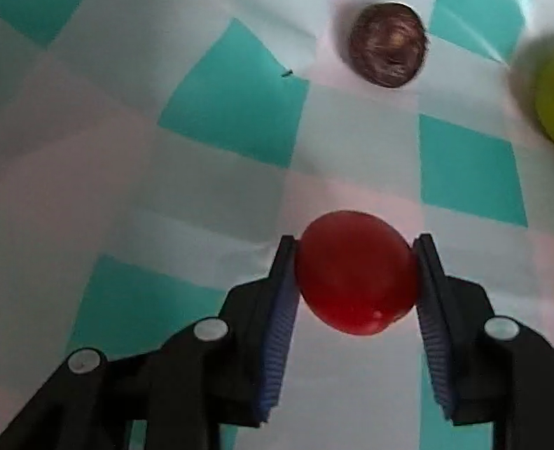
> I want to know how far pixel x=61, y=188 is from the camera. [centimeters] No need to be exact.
14
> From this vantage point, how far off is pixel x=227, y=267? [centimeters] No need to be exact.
14
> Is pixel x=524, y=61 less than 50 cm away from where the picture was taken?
yes
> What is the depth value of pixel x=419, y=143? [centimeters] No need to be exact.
19
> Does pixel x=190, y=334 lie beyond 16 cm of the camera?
no
